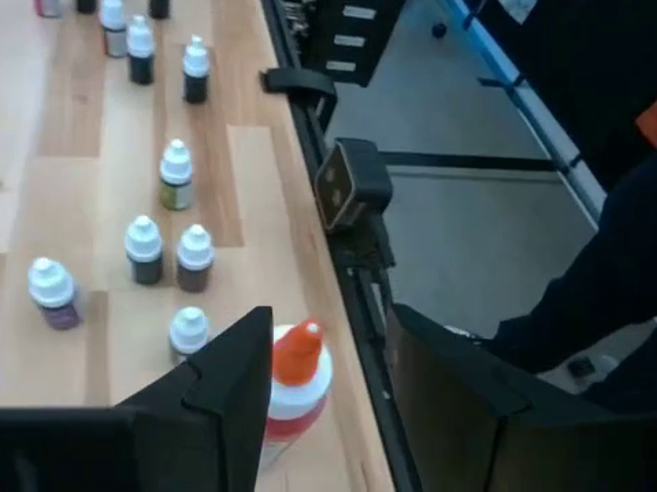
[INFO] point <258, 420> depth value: 8.3 centimeters
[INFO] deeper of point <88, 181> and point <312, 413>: point <88, 181>
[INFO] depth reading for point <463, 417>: 6.8 centimeters
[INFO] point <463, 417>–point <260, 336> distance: 3.9 centimeters
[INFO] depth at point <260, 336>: 8.6 centimeters
